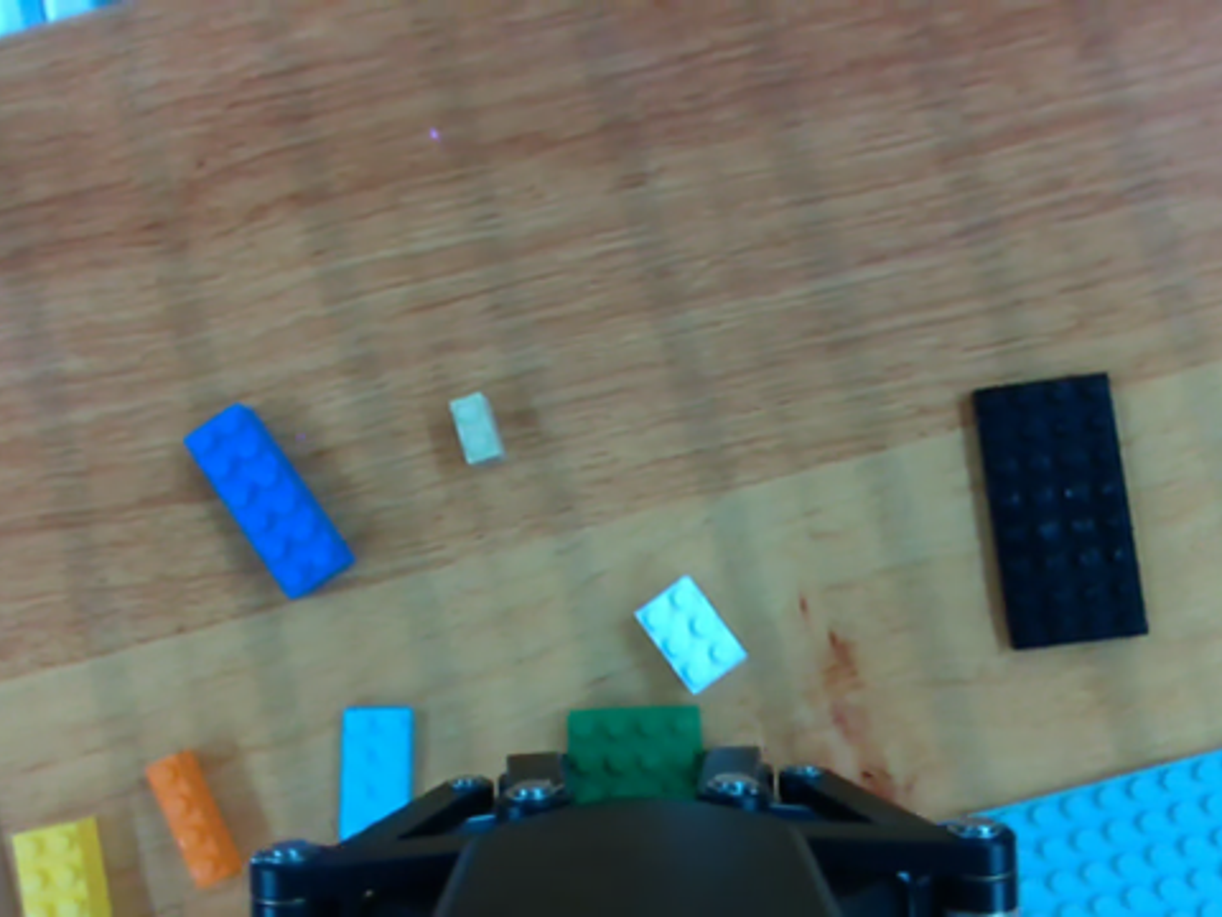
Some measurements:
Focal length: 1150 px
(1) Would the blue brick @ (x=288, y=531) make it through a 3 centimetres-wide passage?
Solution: Yes
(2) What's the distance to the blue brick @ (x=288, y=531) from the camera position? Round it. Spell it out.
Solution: Twenty-seven centimetres
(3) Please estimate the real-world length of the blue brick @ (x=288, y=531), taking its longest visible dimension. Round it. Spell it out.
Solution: Five centimetres
